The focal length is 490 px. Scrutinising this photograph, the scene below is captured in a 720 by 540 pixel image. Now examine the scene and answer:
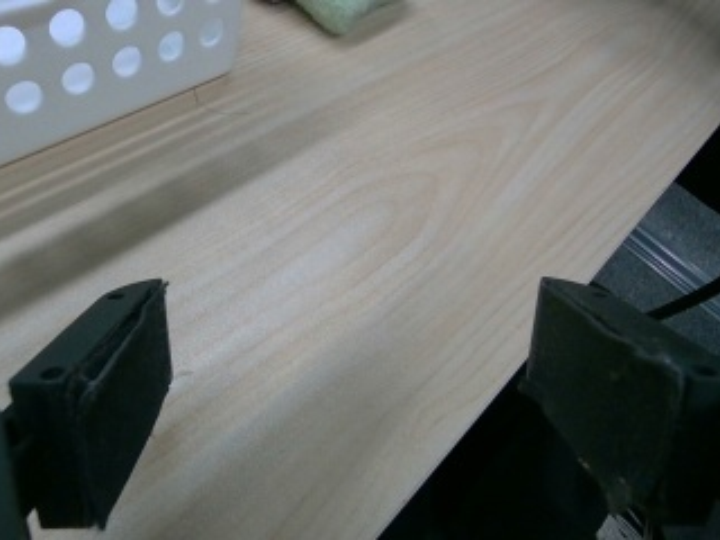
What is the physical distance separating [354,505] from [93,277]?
8.4cm

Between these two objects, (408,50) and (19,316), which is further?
(408,50)

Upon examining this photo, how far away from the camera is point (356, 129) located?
17.7 centimetres

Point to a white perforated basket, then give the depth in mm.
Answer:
(5, 68), 108 mm

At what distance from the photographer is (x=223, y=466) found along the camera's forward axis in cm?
10.5

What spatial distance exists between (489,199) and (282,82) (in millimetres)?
87

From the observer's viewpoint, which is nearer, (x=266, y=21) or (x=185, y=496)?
(x=185, y=496)

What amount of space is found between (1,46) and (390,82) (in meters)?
0.14

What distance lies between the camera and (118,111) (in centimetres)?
14.4

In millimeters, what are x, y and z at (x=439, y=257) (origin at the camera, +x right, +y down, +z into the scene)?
(25, -4, 157)

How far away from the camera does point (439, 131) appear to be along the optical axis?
0.624 feet

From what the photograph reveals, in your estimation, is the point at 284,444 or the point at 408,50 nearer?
the point at 284,444

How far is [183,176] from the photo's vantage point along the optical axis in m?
0.14

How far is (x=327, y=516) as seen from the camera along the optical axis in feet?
0.35

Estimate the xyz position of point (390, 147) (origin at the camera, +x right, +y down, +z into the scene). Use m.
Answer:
(0.010, -0.044, 0.177)

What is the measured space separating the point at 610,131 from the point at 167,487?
0.22m

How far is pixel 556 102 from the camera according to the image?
0.738ft

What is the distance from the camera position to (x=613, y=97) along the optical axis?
241 millimetres
